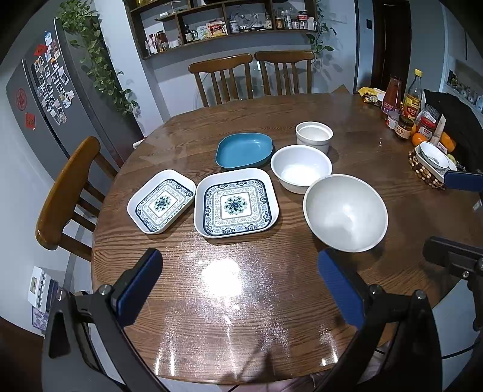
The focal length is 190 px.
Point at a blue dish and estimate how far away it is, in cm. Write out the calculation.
Pixel: (240, 150)
Endpoints: (216, 153), (272, 148)
Apparent size = √((272 − 216)² + (153 − 148)²) = 56 px
True size ≈ 13.3 cm
Distance = focal length × true size ÷ apparent size = 190 × 13.3 ÷ 56 = 45.1 cm
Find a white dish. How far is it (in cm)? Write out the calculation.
Pixel: (237, 202)
Endpoints: (194, 209), (275, 196)
Apparent size = √((275 − 194)² + (209 − 196)²) = 82 px
True size ≈ 15.0 cm
Distance = focal length × true size ÷ apparent size = 190 × 15.0 ÷ 82 = 34.8 cm
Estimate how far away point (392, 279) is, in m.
0.203
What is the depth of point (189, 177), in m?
0.418
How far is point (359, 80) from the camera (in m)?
2.401
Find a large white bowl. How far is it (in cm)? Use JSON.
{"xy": [344, 211], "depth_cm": 28.9}
